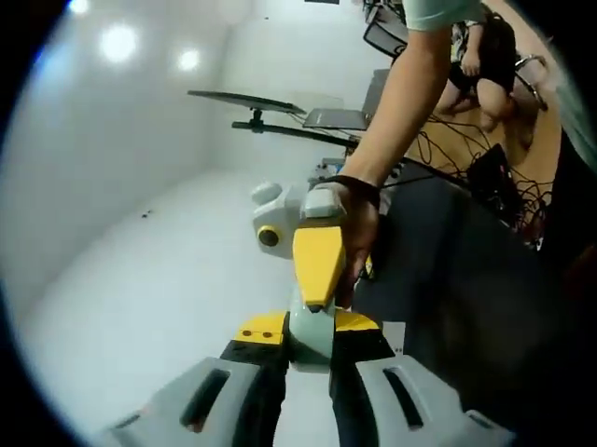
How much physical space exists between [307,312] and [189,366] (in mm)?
743

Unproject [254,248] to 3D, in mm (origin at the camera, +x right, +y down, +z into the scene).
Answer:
(-292, 148, 1173)

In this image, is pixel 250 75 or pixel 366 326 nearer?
pixel 366 326

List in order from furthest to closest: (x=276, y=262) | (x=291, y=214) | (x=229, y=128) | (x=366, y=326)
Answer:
1. (x=229, y=128)
2. (x=276, y=262)
3. (x=291, y=214)
4. (x=366, y=326)

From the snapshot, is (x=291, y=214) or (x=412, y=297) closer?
(x=291, y=214)

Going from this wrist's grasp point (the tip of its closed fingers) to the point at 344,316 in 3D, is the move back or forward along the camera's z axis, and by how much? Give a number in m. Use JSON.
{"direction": "back", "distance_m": 0.028}

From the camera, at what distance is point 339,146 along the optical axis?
2187 mm

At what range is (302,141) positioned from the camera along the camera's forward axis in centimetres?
218.0

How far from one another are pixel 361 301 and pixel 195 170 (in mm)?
2189

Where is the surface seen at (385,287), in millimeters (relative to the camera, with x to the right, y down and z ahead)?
(270, 205, 574)

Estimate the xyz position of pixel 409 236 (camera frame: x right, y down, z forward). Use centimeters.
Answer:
(30.5, 3.5, 49.8)

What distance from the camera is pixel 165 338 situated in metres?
0.548

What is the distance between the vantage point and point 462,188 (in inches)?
12.13

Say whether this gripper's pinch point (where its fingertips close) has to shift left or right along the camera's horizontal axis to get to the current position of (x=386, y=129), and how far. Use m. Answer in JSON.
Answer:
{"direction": "right", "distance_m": 0.117}

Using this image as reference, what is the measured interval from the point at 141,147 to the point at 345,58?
2.307 metres

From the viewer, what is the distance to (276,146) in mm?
2228

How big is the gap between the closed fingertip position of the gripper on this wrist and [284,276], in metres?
0.923

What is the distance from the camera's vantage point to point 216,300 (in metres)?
0.793

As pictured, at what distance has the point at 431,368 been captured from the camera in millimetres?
239

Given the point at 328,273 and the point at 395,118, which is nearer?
the point at 328,273

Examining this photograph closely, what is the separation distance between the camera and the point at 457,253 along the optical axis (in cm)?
28.7

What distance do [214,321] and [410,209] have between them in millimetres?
845

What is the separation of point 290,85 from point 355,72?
78.6 centimetres

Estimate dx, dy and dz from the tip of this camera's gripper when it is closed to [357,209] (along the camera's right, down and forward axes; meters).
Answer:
(0.070, -0.068, 0.107)

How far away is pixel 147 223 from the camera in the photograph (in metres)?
1.160

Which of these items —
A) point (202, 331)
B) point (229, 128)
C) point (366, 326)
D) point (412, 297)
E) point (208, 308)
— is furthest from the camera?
point (229, 128)

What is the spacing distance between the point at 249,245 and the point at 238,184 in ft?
3.459
